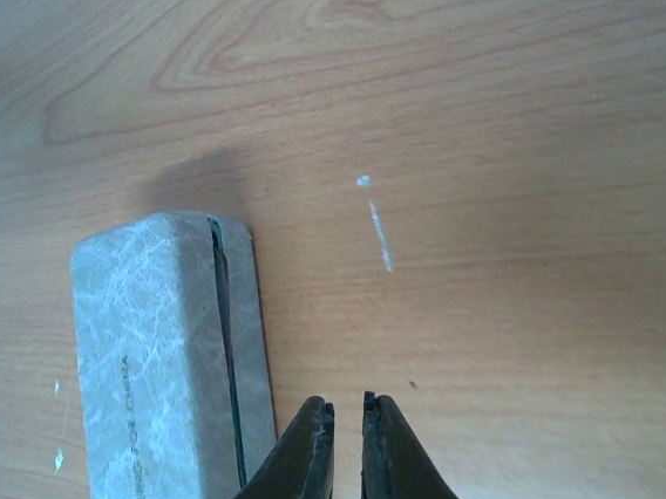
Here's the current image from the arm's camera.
* **camera range to the spot at pixel (344,289):** 6.1 in
* **front-most of the spot at pixel (392,185), the spot at pixel (603,185):** The spot at pixel (603,185)
* **depth gap the spot at pixel (85,14) vs the spot at pixel (344,142):** 3.1 in
* **the spot at pixel (658,107)–the spot at pixel (344,142) distance:** 3.5 in
